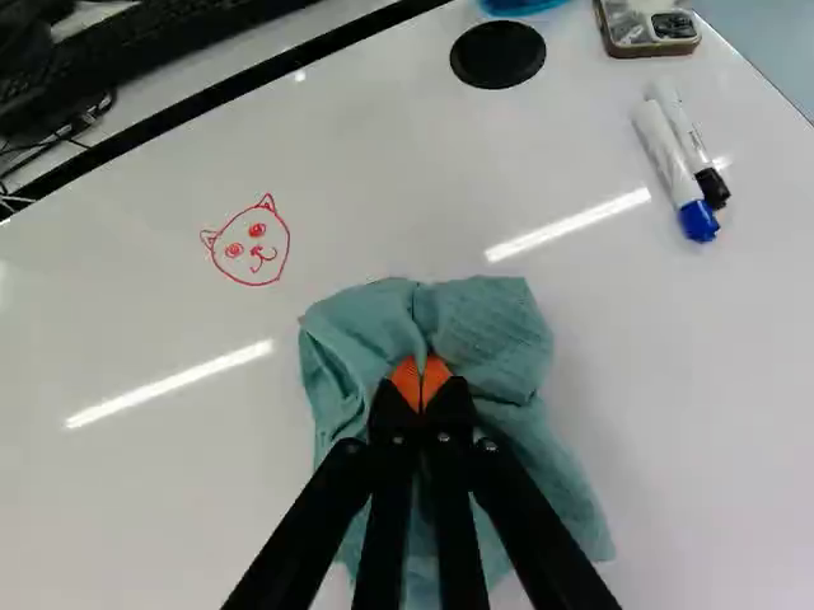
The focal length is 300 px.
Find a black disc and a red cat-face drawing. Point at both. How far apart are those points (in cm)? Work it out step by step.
Black disc: pixel (499, 55), depth ≈ 28.8 cm
Red cat-face drawing: pixel (251, 240), depth ≈ 27.4 cm
Gap across the image ≈ 29.3 cm
Depth gap = 28.8 − 27.4 = 1.4 cm
Distance = √(gap across the image² + depth gap²) = √(29.3² + 1.4²) = 29.3 cm
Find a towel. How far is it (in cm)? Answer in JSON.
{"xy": [491, 333], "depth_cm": 17.3}
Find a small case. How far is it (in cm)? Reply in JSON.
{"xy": [646, 27], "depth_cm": 26.2}
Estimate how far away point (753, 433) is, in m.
0.18
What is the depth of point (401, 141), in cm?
28.0
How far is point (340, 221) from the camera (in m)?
0.27
